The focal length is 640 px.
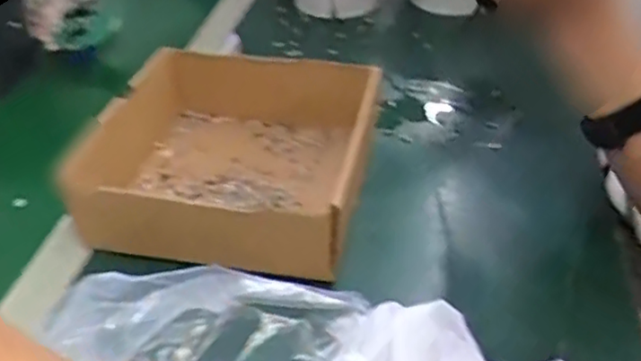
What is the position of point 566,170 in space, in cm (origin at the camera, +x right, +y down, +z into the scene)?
(24.0, -1.0, 62.6)

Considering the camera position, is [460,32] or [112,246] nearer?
[112,246]

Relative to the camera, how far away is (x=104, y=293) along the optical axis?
368mm

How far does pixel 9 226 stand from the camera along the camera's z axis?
83.3cm

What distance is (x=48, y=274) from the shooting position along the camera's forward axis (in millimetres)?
461

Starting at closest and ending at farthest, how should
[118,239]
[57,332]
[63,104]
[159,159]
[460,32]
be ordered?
[57,332]
[118,239]
[159,159]
[460,32]
[63,104]

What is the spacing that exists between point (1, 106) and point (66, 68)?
96 millimetres

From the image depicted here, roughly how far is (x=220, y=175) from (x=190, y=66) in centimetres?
11.7

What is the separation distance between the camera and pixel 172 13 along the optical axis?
103.8 cm

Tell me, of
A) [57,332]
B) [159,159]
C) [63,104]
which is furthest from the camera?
[63,104]

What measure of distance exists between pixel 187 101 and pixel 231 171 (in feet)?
0.332

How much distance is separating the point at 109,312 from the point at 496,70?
472 mm

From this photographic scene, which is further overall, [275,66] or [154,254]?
[275,66]

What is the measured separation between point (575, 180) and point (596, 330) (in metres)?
0.202

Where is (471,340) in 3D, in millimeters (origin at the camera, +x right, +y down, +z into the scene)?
(86, 91, 366)

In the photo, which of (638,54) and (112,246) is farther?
(112,246)

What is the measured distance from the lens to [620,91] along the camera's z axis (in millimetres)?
477

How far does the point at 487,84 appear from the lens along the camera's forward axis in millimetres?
703

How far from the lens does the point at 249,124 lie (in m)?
0.614

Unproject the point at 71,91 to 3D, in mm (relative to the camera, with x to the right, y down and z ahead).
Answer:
(-305, -109, 785)

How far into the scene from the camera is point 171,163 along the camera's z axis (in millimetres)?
567

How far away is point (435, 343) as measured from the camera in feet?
1.197
